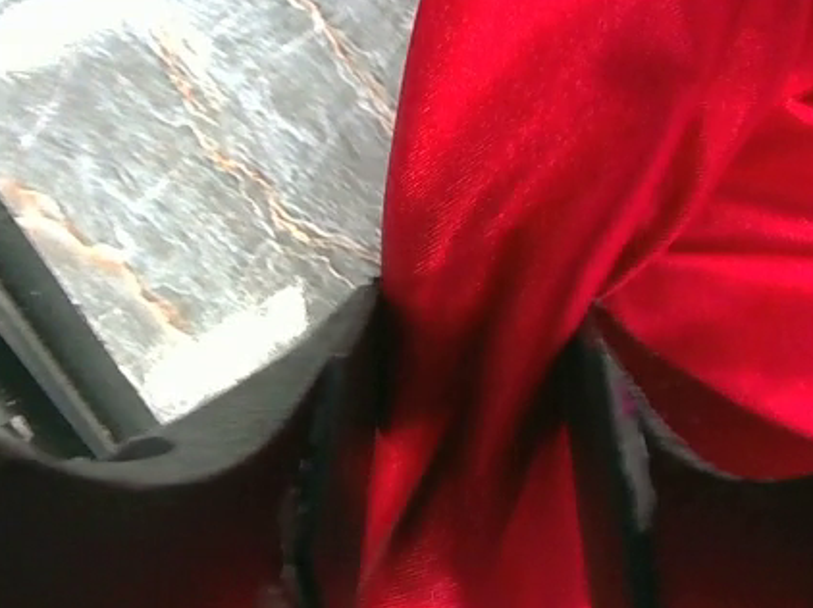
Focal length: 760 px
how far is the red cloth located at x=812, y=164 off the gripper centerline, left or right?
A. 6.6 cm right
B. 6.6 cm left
A.

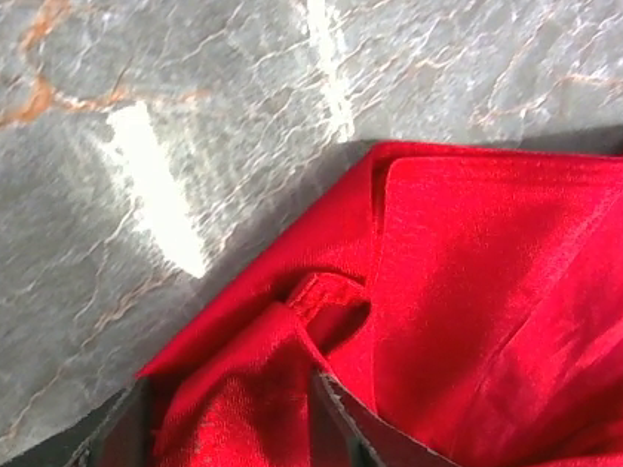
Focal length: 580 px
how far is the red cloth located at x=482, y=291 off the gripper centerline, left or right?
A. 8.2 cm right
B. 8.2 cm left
A.

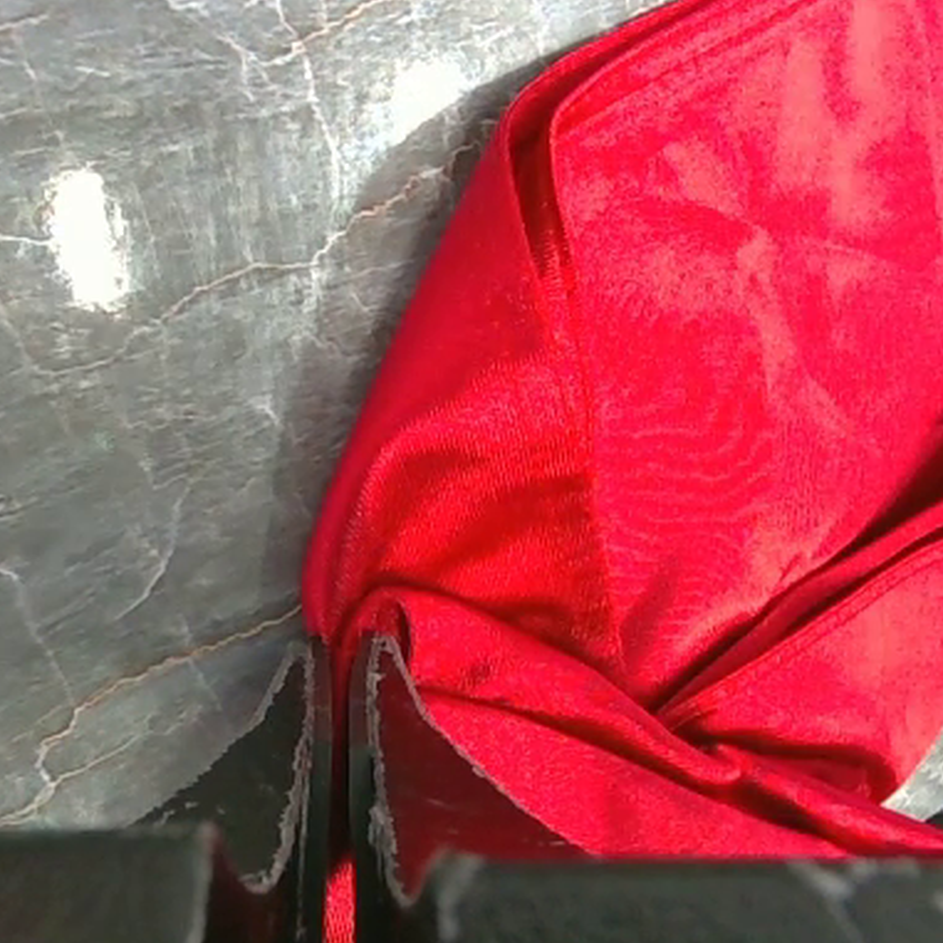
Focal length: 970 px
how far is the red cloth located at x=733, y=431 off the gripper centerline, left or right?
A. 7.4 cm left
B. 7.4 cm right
B.

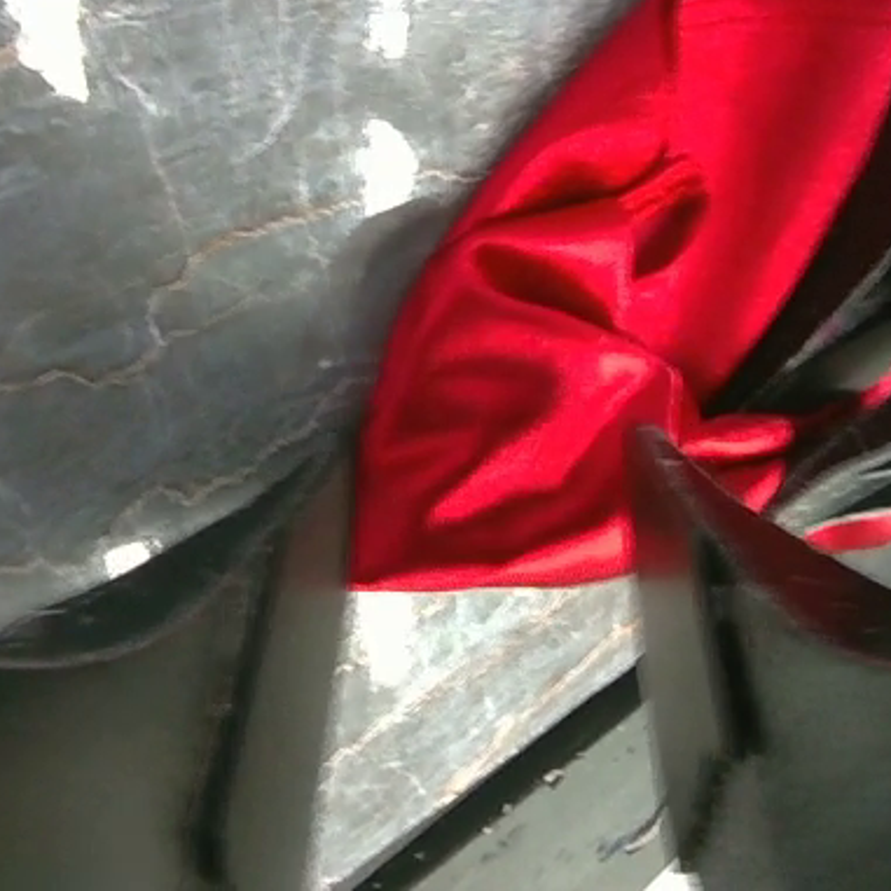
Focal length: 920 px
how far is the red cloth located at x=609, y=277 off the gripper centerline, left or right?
2.0 cm right.

